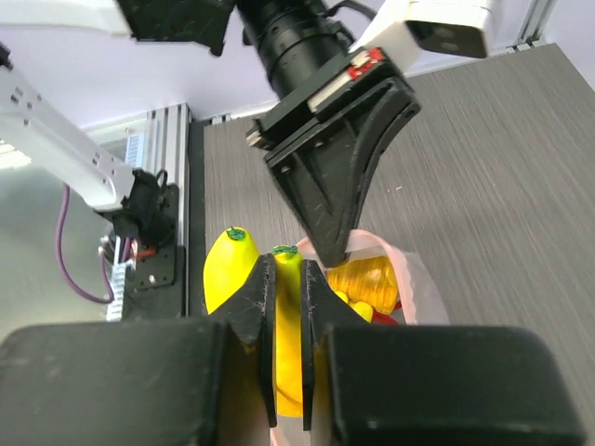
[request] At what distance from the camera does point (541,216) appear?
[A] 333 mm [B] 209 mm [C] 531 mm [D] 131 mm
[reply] C
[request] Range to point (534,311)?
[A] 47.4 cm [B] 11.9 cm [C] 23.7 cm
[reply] A
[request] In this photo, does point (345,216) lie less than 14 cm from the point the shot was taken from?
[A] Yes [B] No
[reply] B
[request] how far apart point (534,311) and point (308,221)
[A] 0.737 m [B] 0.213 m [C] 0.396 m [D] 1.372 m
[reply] C
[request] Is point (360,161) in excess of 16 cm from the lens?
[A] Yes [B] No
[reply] A
